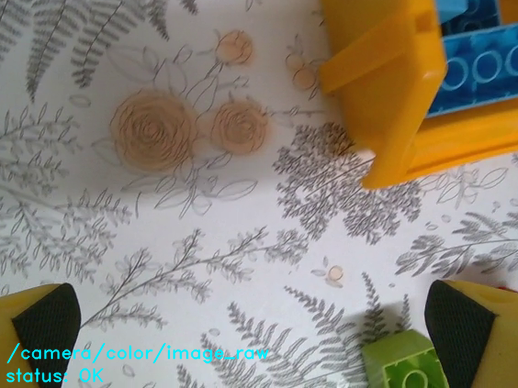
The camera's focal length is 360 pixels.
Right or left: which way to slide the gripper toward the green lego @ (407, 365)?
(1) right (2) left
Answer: (1)
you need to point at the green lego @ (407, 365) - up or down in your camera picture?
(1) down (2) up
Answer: (1)
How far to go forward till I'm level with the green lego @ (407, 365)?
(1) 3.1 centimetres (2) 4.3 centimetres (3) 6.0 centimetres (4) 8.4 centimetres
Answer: (2)
